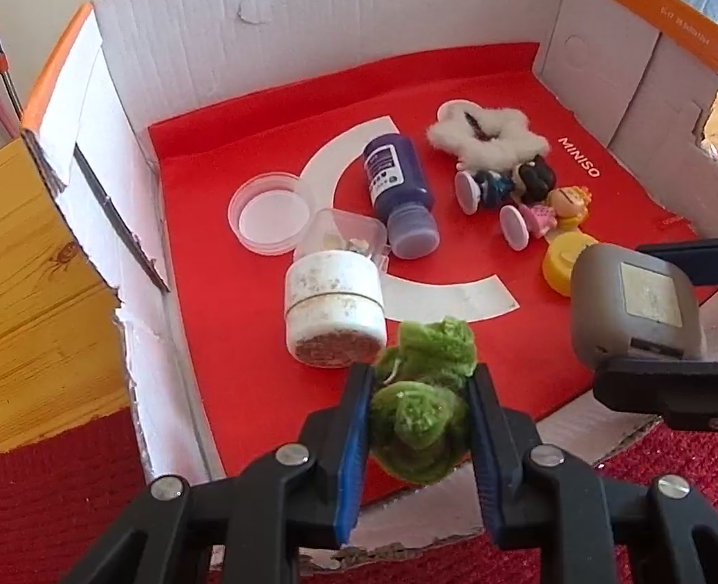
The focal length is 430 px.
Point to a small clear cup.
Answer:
(352, 235)

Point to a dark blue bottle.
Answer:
(398, 187)

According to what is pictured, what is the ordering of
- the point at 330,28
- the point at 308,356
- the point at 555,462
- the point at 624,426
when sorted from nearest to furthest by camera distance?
the point at 555,462 < the point at 624,426 < the point at 308,356 < the point at 330,28

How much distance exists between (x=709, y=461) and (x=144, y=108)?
32.5 cm

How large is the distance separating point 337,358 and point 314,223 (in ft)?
0.218

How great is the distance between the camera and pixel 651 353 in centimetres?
9.9

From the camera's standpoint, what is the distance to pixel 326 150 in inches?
8.65

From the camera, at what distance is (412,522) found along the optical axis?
0.359 feet

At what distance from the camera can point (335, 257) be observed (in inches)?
5.66

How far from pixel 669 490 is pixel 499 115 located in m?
0.212

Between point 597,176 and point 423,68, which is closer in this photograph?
point 597,176

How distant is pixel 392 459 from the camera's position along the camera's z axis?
100mm

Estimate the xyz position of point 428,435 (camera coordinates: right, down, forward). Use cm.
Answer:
(1.5, 3.3, 9.2)

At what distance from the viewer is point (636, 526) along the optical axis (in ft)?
0.187

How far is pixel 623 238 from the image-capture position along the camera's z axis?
18.4 centimetres

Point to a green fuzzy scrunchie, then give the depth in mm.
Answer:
[421, 404], 93 mm

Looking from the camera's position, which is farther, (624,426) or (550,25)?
(550,25)

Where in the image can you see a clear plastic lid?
(270, 213)

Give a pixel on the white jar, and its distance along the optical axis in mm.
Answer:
(335, 305), 134 mm

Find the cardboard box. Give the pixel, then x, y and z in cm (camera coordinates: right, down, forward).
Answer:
(307, 18), at (-3.1, -13.9, 18.4)

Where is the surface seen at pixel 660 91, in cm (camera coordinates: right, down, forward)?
(16.5, -11.2, 17.2)

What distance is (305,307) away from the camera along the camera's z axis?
137mm

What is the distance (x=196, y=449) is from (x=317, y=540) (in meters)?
0.090
